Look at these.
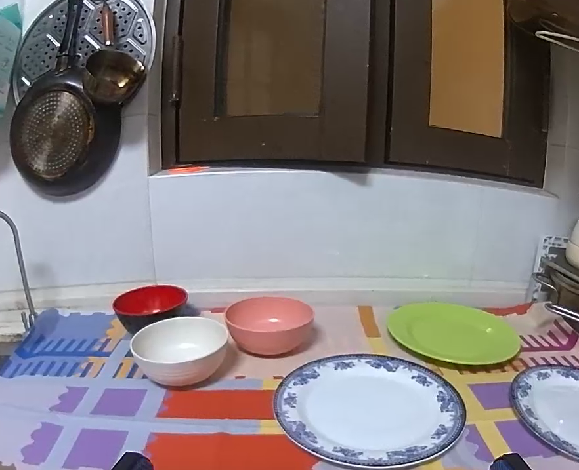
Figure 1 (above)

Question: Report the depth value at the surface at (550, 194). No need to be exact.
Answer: 69 centimetres

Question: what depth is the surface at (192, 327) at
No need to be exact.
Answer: 54 centimetres

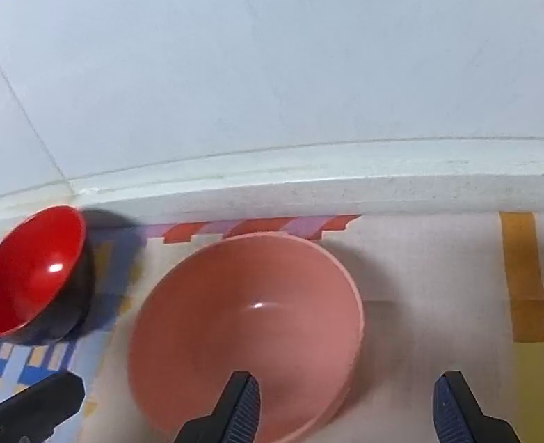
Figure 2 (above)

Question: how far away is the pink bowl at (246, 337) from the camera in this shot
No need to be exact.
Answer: 25 centimetres

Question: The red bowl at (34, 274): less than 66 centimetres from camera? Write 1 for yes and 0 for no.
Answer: 1

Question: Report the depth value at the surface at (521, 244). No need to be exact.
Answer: 24 centimetres

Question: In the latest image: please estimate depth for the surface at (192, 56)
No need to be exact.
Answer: 25 centimetres

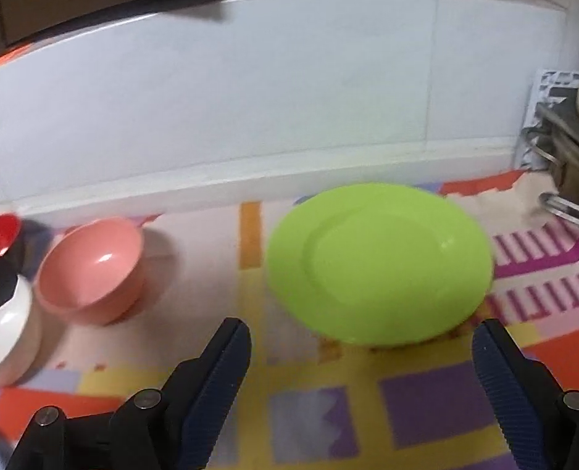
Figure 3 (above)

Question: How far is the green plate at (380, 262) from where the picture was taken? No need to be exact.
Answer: 36 centimetres

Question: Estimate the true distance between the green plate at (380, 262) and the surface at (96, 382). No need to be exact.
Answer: 29 centimetres

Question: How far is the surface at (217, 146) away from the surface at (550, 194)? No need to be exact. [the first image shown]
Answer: 64 centimetres

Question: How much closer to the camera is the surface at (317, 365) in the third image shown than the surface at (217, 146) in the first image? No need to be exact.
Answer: 39 centimetres

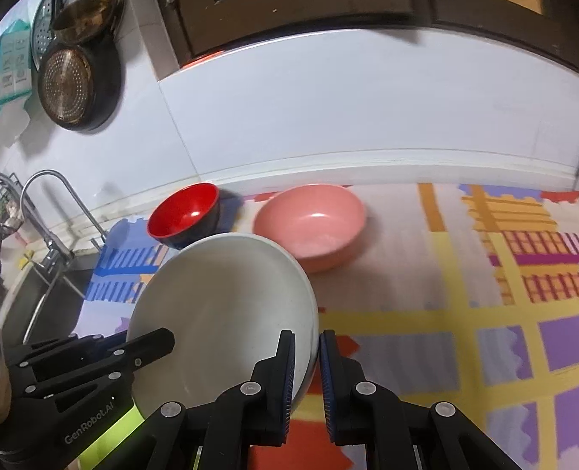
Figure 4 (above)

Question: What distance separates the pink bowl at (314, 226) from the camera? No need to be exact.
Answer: 33 centimetres

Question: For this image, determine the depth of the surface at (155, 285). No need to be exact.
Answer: 16 centimetres

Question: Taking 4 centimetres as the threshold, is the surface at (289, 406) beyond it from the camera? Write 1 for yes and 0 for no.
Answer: 1

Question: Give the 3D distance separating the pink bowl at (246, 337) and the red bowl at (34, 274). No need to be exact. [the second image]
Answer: 21 centimetres

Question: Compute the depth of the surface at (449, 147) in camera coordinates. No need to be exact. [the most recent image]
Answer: 32 centimetres

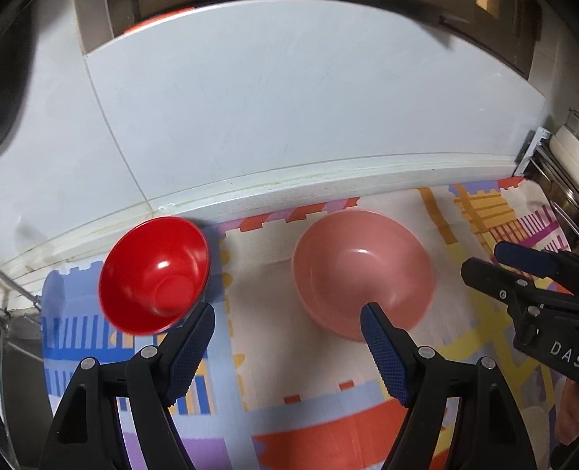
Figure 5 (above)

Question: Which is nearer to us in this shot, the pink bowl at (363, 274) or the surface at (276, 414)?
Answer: the surface at (276, 414)

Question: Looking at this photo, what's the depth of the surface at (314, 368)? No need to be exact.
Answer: 18 centimetres

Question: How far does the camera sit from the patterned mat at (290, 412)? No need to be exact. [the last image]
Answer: 16 centimetres

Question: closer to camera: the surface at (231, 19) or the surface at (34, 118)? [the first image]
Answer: the surface at (34, 118)

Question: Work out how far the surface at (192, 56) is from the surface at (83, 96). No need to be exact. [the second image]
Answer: 10 centimetres

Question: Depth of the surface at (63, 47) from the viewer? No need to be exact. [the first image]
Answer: 56 centimetres

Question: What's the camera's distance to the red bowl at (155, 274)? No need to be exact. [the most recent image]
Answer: 22 centimetres

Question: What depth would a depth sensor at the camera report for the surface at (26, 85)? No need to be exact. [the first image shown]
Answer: 58 centimetres

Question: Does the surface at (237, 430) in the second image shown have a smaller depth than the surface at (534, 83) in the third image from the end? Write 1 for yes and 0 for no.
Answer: 1

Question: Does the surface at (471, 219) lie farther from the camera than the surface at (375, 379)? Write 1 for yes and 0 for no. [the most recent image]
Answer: 1

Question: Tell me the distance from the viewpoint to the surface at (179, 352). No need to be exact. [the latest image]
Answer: 7 centimetres

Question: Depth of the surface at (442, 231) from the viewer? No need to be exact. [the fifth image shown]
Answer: 27 centimetres

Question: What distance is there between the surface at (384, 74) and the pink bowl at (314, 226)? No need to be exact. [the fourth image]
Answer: 22 centimetres

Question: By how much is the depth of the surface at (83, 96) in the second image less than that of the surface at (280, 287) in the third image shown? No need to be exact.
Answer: 5 centimetres

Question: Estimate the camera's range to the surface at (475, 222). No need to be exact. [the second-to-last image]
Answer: 29 centimetres

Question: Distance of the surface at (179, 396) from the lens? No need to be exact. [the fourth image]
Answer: 13 centimetres

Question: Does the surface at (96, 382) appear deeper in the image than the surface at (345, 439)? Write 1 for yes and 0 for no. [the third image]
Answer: 1

